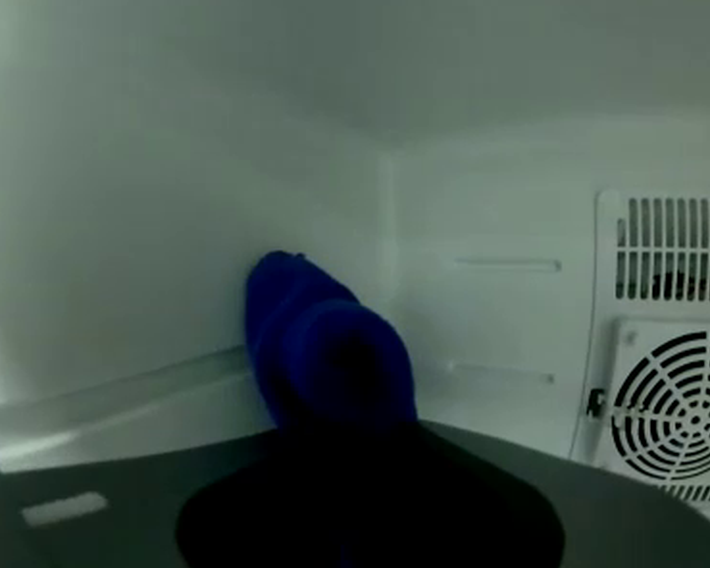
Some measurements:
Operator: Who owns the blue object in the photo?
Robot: The photo can't show who owns it.
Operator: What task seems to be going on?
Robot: Handling a blue item inside a white compartment
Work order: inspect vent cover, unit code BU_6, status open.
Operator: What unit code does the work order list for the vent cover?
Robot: BU_6
Operator: Please verify whether the lens is less than 18 cm from the surface at (127, 174). Answer yes or no.
Robot: yes
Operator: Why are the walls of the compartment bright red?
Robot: They aren't red; they're whitish.
Operator: From the surface at (616, 468), how far is the bunched dark blue cloth at pixel (328, 351), in centimeters? Leave out the unit.
Robot: 15.8
